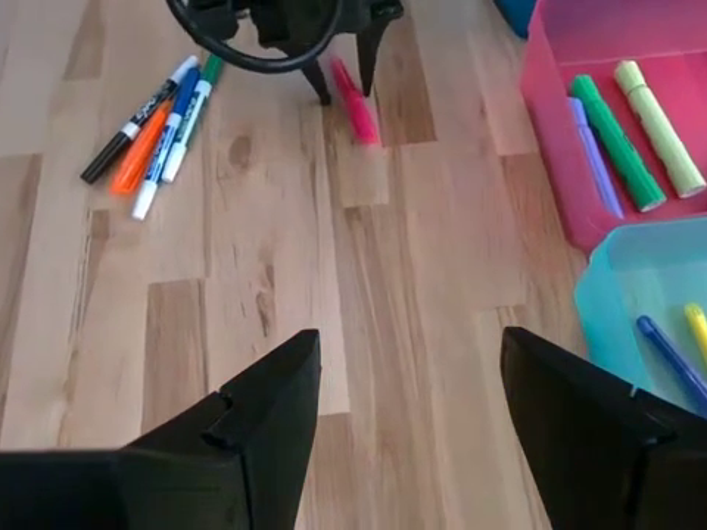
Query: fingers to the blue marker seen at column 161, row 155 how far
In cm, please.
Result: 31.8
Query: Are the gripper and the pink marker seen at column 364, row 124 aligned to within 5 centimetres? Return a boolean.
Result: true
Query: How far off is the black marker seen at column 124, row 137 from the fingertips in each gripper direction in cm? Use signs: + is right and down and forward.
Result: (-20.1, -1.8, +27.9)
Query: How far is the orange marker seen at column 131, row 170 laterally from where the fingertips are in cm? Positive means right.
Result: -19.0
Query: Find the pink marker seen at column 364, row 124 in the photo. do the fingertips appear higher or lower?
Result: lower
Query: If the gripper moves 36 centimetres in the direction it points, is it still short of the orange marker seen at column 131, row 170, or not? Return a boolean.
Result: false
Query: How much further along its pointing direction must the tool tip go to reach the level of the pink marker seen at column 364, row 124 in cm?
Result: 29.3
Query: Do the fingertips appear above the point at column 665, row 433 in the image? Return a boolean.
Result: true
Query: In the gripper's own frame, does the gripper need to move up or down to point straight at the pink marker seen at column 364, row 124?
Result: up
